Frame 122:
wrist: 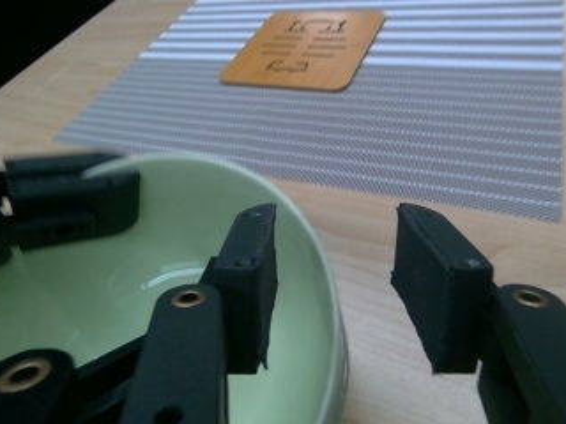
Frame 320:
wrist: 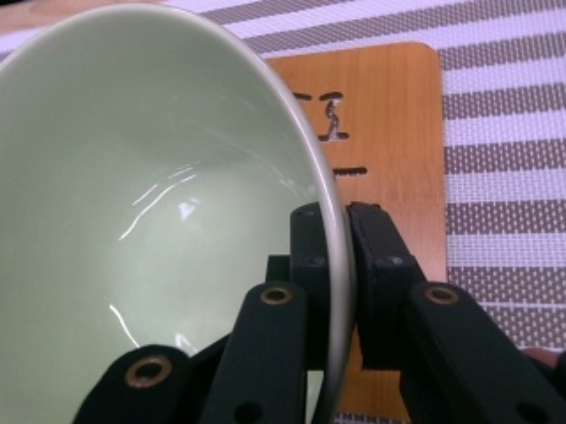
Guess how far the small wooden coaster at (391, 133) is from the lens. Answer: Along the camera's viewing axis, the small wooden coaster at (391, 133) is 6 inches out.
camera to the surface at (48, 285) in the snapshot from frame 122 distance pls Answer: The surface at (48, 285) in the snapshot from frame 122 sits 6 inches from the camera.
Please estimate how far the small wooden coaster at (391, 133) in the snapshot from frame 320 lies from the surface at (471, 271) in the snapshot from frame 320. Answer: The small wooden coaster at (391, 133) in the snapshot from frame 320 and the surface at (471, 271) in the snapshot from frame 320 are 2 inches apart.
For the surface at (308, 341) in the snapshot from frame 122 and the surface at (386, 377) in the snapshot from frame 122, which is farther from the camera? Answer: Comparing the surface at (308, 341) in the snapshot from frame 122 with the surface at (386, 377) in the snapshot from frame 122, the object at greater depth is the surface at (386, 377) in the snapshot from frame 122.
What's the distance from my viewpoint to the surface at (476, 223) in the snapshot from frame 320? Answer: The camera's distance to the surface at (476, 223) in the snapshot from frame 320 comes out to 5 inches.
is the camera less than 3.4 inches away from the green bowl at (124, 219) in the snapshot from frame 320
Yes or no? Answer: no
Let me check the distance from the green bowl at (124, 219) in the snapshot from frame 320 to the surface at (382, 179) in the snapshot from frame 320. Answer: Measured in 3D, the distance from the green bowl at (124, 219) in the snapshot from frame 320 to the surface at (382, 179) in the snapshot from frame 320 is 4 inches.
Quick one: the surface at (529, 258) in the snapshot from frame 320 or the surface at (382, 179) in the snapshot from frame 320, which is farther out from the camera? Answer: Out of the surface at (382, 179) in the snapshot from frame 320 and the surface at (529, 258) in the snapshot from frame 320, the one further from the camera is the surface at (382, 179) in the snapshot from frame 320.
